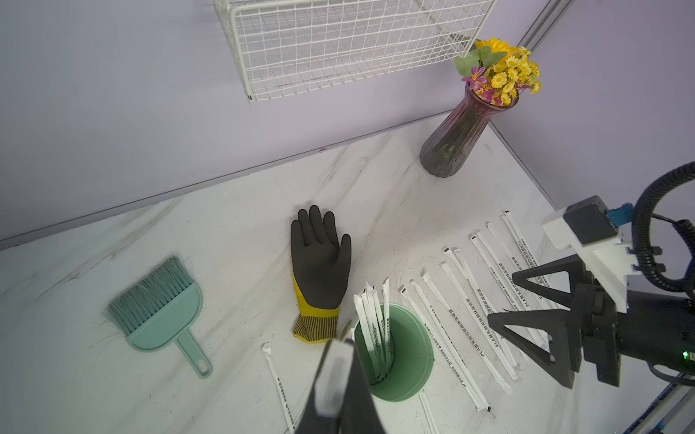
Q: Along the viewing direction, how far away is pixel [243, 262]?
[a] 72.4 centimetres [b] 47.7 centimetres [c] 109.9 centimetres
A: b
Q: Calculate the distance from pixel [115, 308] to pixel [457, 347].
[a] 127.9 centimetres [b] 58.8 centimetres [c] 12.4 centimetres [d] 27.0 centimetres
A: b
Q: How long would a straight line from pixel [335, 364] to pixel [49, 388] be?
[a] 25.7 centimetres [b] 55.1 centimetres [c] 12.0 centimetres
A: b
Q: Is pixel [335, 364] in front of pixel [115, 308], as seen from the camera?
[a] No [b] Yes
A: b
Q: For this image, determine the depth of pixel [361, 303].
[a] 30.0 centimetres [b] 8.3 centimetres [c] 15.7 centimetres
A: a
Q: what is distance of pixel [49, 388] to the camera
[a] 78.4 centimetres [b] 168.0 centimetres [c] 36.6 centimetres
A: c
